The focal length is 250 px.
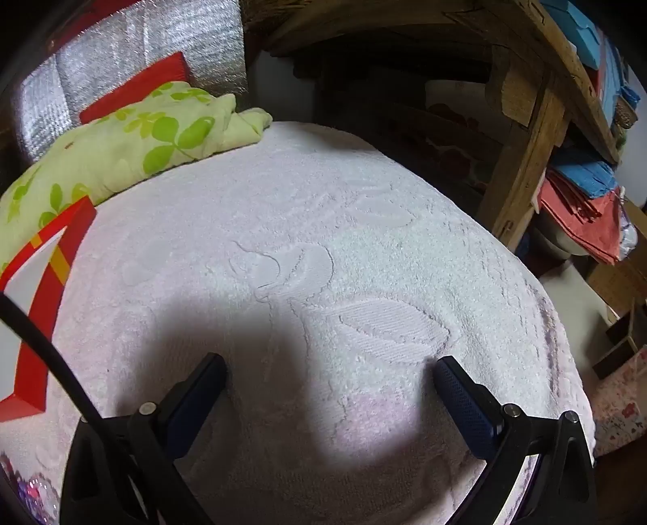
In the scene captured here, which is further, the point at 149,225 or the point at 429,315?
the point at 149,225

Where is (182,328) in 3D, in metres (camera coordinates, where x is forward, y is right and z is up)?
(0.123, -0.083, -0.025)

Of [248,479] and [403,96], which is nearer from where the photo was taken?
[248,479]

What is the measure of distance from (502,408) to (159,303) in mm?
187

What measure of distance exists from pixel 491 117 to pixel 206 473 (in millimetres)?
583

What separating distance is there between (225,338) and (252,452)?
2.38 inches

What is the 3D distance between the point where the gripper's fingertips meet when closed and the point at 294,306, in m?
0.03

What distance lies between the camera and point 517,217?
0.31 meters

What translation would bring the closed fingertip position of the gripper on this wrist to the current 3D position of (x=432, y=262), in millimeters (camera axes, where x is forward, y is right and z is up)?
(32, 71, 52)

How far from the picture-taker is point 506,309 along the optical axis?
0.454 ft

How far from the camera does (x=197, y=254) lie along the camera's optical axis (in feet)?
0.53

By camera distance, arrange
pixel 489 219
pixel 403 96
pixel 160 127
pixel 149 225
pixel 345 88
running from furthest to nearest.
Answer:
pixel 345 88, pixel 403 96, pixel 489 219, pixel 160 127, pixel 149 225

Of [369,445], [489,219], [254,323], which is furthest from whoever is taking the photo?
[489,219]

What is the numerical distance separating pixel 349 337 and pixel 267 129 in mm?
402

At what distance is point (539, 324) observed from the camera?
0.427 feet

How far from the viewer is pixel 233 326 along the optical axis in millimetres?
126

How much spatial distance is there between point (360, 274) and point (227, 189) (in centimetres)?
16.6

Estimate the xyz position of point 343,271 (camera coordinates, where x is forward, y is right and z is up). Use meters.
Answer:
(0.153, 0.009, 0.008)

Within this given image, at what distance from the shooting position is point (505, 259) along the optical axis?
17.1 cm

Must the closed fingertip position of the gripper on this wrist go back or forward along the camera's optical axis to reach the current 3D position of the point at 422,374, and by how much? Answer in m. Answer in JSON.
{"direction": "back", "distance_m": 0.018}

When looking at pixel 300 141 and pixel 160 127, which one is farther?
pixel 300 141

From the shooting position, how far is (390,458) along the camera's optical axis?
85 mm

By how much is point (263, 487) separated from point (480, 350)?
5.16 inches

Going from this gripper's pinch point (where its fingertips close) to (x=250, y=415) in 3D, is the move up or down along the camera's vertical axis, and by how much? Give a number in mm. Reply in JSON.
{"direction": "down", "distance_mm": 22}

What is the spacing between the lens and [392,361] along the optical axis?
11.6cm

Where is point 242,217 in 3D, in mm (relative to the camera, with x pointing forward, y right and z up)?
(189, -70, 54)

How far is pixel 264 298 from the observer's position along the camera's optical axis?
0.454 ft
